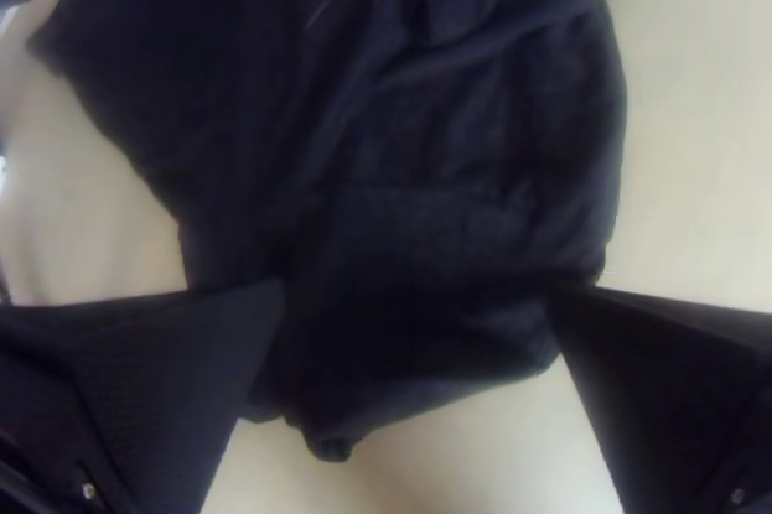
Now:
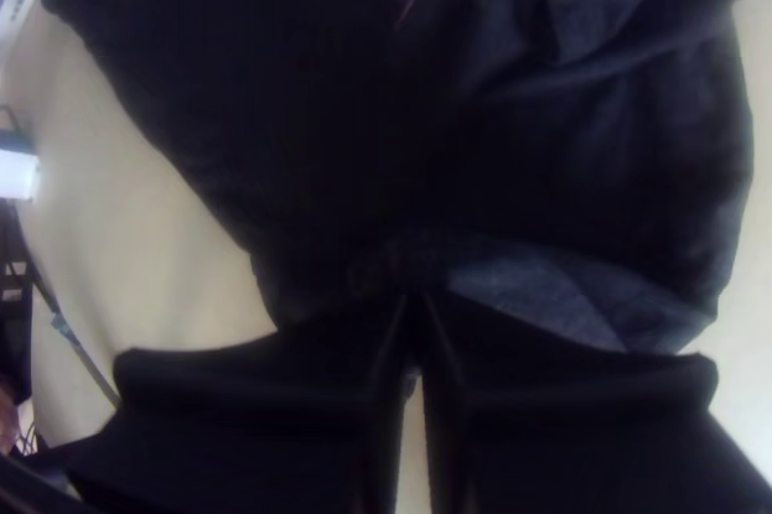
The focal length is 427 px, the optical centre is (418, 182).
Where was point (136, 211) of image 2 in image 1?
[86, 199]
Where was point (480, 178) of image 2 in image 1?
[363, 146]
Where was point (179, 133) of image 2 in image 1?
[127, 126]
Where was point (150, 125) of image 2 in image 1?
[105, 122]
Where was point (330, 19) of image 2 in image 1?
[257, 27]
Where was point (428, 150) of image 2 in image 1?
[324, 127]
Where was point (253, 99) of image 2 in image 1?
[190, 95]
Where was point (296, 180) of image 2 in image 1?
[217, 158]
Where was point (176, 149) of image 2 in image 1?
[124, 140]
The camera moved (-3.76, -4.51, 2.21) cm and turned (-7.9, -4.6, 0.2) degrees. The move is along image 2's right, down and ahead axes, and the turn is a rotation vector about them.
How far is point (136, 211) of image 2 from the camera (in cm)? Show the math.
Same point in image 1: (86, 199)
Lens distortion: too large to triangulate
Estimated depth ≈ 26.6 cm
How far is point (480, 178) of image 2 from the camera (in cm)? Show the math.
Same point in image 1: (363, 146)
Lens distortion: small
Corrected for the turn = (363, 146) rotated by (7.9, 4.6, -0.2) degrees = (397, 86)
Shift in y = 86 − 178 = -92 px
Pixels from centre = 86 − 182 = -96 px
Depth = (focal length × move down − pixels from centre × move ahead) ÷ shift = (427 × (-4.51) − (-96) × 2.21) ÷ (-92) = (-1925.77 − (-212.16)) ÷ (-92) = -1713.61 ÷ (-92) = 18.6 cm
